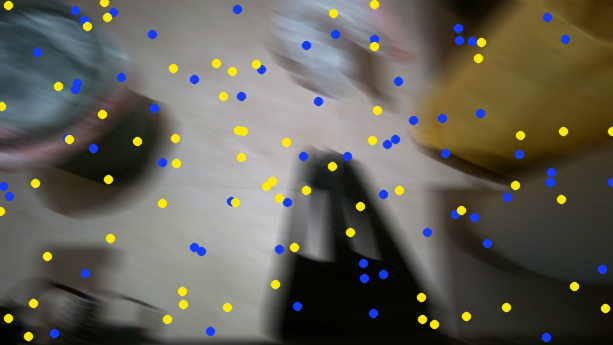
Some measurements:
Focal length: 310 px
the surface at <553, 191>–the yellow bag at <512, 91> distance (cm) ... 16.9
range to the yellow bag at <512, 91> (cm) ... 48.2
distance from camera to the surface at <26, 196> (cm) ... 66.8
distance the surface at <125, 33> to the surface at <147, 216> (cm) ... 50.1
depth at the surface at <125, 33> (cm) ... 80.6
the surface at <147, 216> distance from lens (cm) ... 65.7
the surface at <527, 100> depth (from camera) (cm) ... 47.4
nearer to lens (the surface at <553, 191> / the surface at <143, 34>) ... surface at <553, 191>
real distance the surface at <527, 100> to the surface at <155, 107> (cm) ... 75.4
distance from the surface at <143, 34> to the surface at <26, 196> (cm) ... 47.5
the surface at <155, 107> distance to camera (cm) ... 73.8
